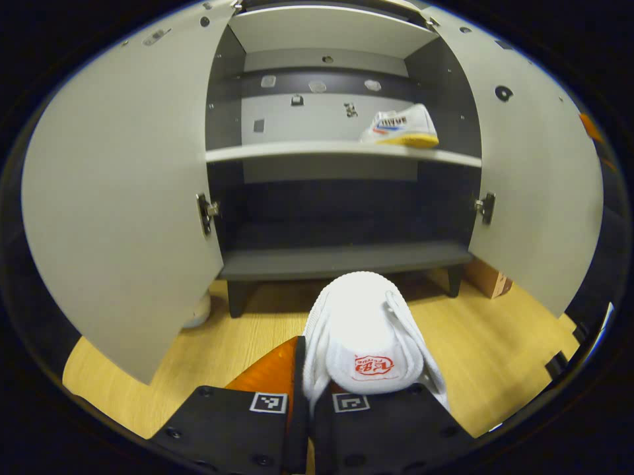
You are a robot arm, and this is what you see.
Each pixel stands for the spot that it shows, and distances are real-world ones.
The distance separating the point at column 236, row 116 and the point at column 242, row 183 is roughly 19.2 cm.
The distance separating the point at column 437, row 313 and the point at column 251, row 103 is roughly 68.9 cm.
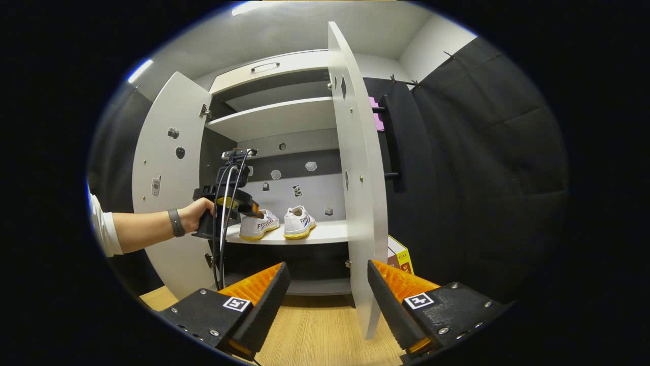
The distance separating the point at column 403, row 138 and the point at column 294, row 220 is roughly 83.5 cm.
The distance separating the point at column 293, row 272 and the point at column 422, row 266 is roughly 80.6 cm.
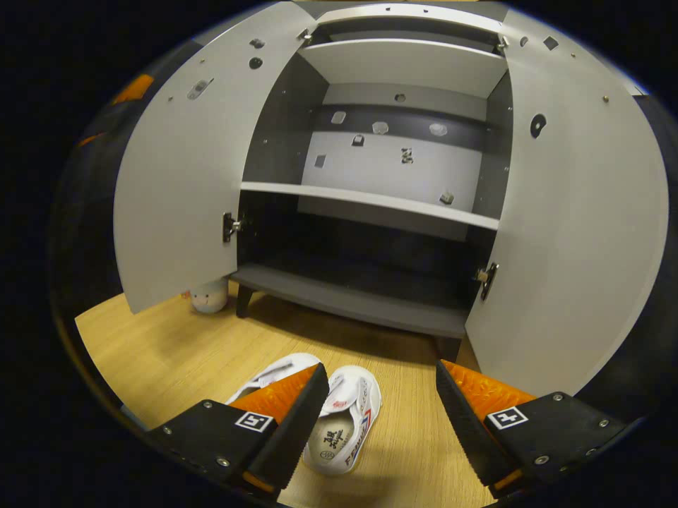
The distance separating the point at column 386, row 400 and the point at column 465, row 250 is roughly 44.8 cm.
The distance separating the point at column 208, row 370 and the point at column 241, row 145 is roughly 47.7 cm.
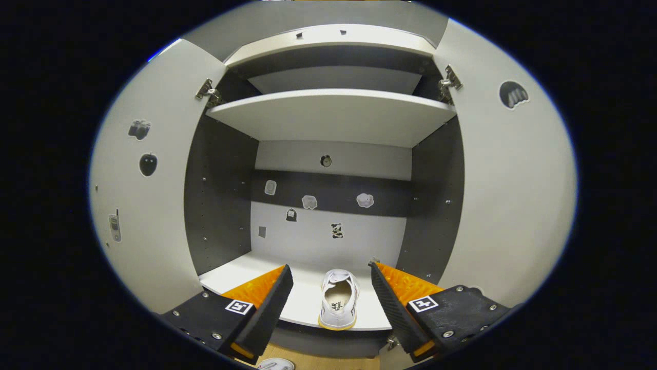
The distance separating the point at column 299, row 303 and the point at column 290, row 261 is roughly 23.3 cm.
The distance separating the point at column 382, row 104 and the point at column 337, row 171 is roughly 29.0 cm.
